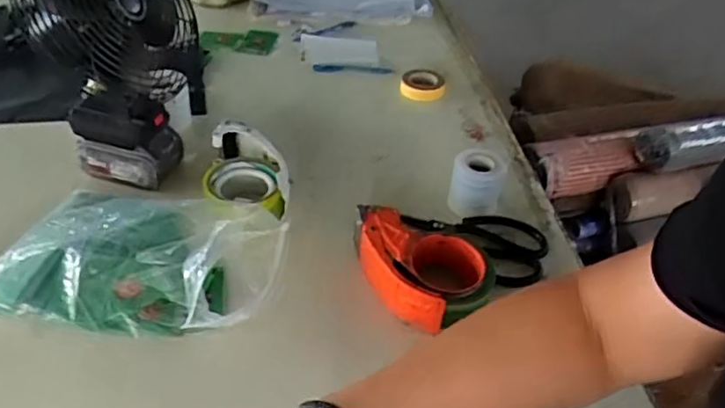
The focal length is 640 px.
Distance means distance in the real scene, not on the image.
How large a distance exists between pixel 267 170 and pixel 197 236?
13.1cm

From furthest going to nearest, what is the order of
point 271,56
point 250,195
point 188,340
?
1. point 271,56
2. point 250,195
3. point 188,340

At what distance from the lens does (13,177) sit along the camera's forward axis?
767 mm

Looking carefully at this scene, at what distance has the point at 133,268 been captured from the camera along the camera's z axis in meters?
0.634

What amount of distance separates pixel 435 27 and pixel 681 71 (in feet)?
2.907

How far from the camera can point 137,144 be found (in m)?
0.740

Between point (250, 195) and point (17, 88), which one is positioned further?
point (17, 88)

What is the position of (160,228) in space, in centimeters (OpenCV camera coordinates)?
(-20.5, 2.5, 64.7)

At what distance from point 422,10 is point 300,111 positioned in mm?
300

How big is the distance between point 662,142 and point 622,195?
0.101 m

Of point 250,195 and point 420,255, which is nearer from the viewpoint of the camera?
point 420,255

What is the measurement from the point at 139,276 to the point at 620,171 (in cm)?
74.7

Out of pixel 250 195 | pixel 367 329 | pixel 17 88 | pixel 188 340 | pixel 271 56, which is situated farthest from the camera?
pixel 271 56

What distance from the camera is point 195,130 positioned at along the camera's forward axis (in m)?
0.852

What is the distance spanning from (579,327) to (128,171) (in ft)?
1.775

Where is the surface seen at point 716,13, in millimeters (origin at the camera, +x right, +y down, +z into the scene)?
(860, -462, 1546)

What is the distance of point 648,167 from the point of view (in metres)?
0.998

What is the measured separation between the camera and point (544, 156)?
100.5cm

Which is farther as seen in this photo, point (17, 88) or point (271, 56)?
point (271, 56)

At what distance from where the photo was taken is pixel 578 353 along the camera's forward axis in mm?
438

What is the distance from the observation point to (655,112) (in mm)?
1108

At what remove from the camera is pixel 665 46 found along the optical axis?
157.2cm

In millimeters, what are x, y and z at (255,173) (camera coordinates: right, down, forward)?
(-124, -35, 742)
